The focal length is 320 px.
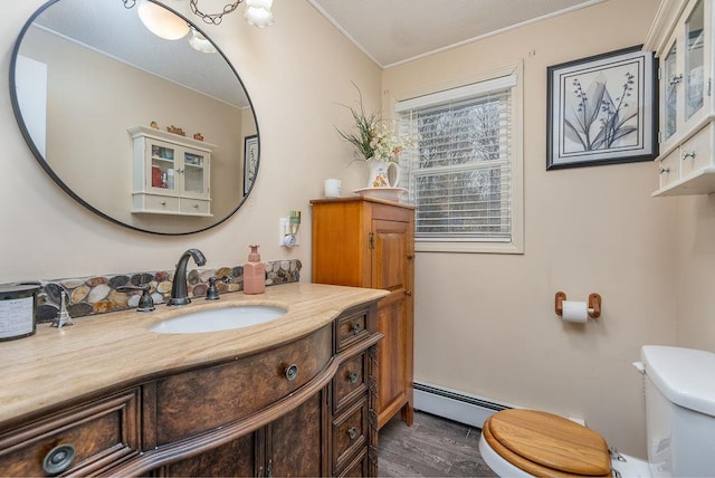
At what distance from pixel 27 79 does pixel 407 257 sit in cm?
176

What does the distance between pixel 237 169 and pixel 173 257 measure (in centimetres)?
46

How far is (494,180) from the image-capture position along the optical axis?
6.89 feet

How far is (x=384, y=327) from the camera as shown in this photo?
1.78 metres

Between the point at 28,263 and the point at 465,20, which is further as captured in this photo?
the point at 465,20

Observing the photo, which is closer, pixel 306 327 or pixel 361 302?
pixel 306 327

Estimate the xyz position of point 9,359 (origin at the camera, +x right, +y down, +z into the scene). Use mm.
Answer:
(-670, 231, 624)

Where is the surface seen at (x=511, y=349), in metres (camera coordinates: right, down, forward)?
(0.95, 0.68, 2.01)

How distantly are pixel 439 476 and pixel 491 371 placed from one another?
0.70m

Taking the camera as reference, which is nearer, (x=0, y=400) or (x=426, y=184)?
(x=0, y=400)

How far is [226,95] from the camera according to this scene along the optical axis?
138 centimetres

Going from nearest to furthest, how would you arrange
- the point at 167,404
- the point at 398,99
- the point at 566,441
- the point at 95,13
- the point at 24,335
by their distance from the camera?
the point at 167,404
the point at 24,335
the point at 95,13
the point at 566,441
the point at 398,99

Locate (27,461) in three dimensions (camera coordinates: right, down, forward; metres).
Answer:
(-0.48, 0.33, 0.48)

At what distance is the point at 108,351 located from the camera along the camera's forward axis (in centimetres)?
67

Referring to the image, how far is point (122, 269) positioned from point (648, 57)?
2.55 meters

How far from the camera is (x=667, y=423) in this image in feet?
3.04

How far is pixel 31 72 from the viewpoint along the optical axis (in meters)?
0.89

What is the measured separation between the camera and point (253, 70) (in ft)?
4.92

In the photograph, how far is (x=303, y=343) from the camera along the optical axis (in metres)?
0.88

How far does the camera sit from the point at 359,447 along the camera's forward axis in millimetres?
1267

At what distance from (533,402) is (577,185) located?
1.29 metres

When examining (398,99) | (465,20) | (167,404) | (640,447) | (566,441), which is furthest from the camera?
(398,99)

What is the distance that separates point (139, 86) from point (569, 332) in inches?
91.9
